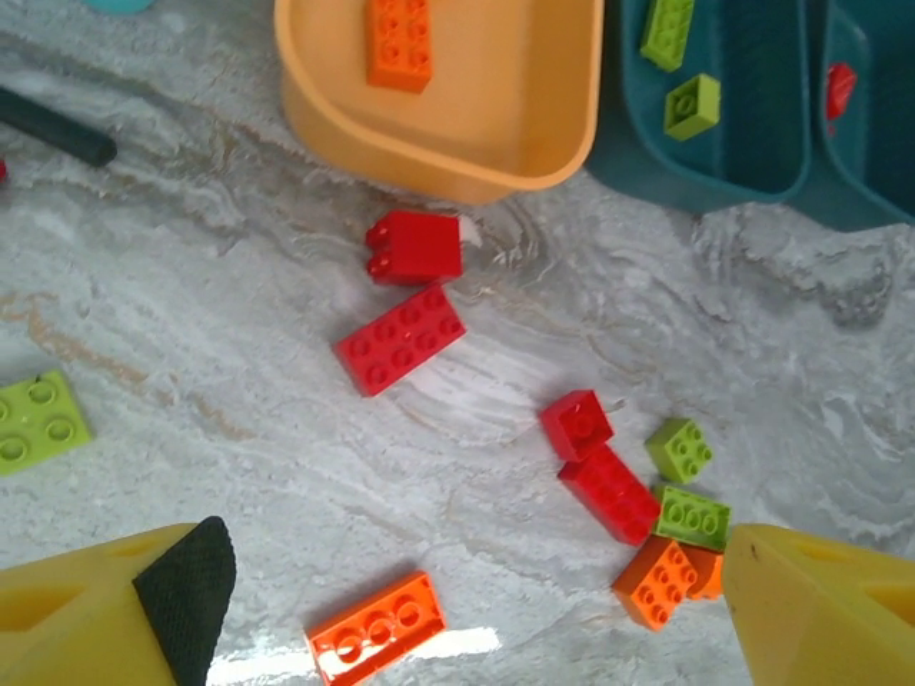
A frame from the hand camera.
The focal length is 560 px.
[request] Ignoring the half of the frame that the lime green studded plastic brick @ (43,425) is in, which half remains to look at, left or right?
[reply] Right.
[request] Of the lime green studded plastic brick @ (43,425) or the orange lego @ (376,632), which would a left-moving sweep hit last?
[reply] The lime green studded plastic brick.
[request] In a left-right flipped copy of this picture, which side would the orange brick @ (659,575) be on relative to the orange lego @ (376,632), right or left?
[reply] Left.
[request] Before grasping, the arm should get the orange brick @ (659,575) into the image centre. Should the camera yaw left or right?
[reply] Right.
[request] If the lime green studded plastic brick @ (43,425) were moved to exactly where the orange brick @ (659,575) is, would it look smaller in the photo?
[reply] Yes.
